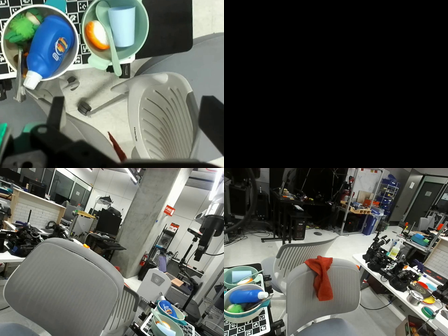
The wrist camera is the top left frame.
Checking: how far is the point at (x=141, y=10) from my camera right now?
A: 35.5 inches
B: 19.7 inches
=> B
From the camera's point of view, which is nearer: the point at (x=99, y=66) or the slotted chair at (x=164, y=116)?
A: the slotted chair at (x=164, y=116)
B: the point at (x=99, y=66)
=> B
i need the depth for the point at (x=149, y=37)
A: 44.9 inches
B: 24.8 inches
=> B
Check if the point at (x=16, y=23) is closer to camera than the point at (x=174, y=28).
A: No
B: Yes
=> B
